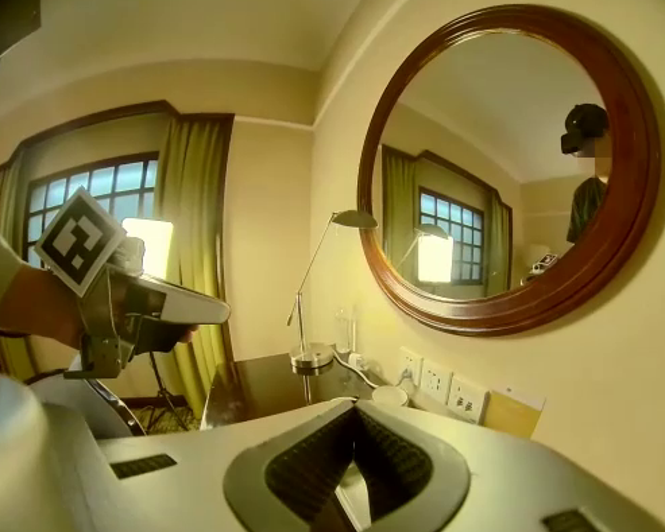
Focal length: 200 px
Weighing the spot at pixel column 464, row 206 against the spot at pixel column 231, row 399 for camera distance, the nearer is the spot at pixel column 464, row 206.
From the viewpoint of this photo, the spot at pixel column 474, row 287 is 33.1 cm away.
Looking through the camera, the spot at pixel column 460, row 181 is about 36.8 cm away.
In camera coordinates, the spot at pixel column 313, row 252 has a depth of 135.9 cm.
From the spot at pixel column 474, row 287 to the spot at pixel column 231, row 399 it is 71.2 cm.
